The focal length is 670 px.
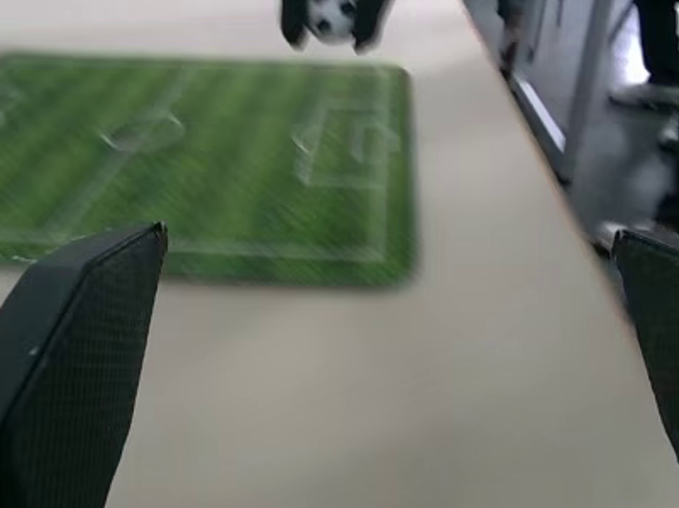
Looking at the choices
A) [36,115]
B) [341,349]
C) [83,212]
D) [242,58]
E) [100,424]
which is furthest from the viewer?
[242,58]

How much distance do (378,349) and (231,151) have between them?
122mm

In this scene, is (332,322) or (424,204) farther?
(424,204)

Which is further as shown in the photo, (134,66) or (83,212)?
(134,66)

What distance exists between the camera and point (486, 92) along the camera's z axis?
325 mm

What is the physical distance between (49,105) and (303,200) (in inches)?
5.76

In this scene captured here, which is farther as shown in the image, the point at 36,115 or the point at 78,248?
the point at 36,115

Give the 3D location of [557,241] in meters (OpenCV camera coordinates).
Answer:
(0.072, -0.004, 0.219)

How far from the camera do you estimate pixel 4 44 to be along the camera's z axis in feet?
1.239

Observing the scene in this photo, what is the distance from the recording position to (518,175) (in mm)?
257

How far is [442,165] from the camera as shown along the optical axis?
260 millimetres

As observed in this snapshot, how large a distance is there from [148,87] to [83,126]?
50 millimetres

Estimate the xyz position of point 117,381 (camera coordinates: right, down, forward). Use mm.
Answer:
(-27, 15, 82)

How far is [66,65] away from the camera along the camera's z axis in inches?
13.69

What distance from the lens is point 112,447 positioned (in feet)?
0.263

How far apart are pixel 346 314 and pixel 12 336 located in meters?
0.125

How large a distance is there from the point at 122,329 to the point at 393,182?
0.563 feet

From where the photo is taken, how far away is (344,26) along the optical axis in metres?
0.310

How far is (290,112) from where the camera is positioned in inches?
11.71

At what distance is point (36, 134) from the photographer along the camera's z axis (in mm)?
276

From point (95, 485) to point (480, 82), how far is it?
30.1 centimetres

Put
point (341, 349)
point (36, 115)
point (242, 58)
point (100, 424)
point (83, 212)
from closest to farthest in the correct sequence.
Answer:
point (100, 424), point (341, 349), point (83, 212), point (36, 115), point (242, 58)

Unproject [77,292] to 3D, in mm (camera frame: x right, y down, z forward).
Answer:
(-28, 4, 71)
